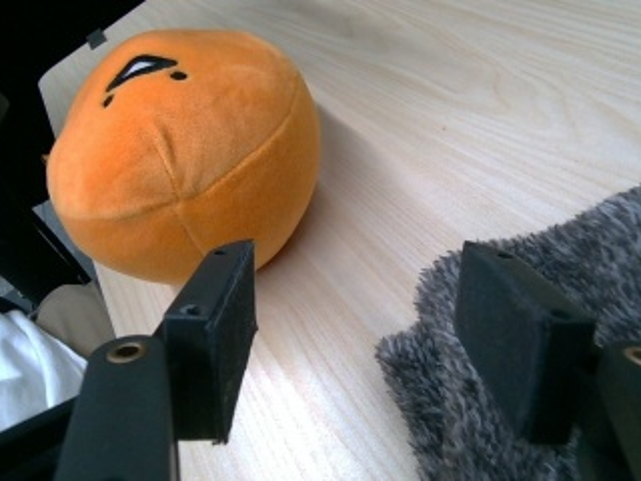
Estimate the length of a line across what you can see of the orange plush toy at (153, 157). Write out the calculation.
Physical span ≈ 10.9 cm
Edge pixels: (51, 157), (317, 157)
Span in the image = 317 − 51 = 266 px
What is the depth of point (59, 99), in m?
0.461
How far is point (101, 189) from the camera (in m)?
0.158
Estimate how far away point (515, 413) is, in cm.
7.0
